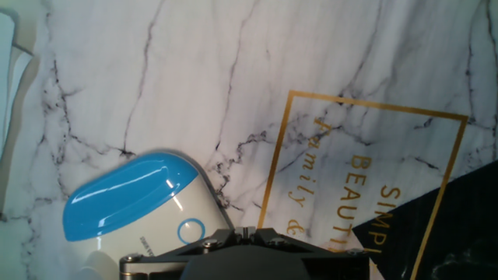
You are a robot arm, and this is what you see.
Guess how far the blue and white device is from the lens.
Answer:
About 34.2 cm
